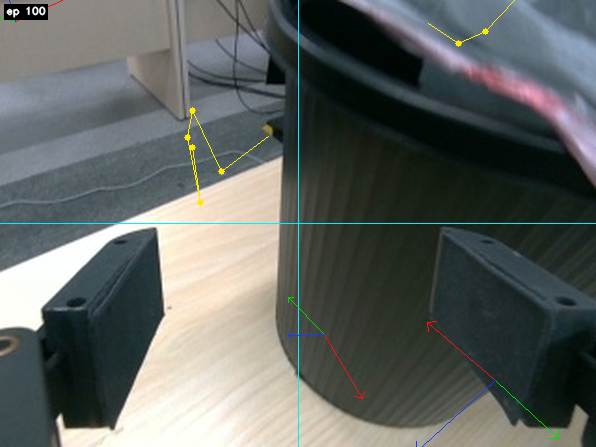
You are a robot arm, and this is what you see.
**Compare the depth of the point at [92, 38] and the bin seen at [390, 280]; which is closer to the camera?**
The bin seen at [390, 280]

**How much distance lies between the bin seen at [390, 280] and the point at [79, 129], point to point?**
Approximately 1.790 metres

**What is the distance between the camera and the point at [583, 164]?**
Approximately 0.132 metres

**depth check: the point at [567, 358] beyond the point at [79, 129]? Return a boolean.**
False

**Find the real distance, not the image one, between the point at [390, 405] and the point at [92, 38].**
Approximately 1.512 metres

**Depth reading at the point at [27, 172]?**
Approximately 1.402 metres

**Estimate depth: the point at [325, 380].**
Approximately 0.310 metres

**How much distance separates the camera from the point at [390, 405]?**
Approximately 0.290 metres

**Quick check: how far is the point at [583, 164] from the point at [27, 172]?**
Approximately 1.679 metres

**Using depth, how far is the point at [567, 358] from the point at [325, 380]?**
Approximately 0.260 metres

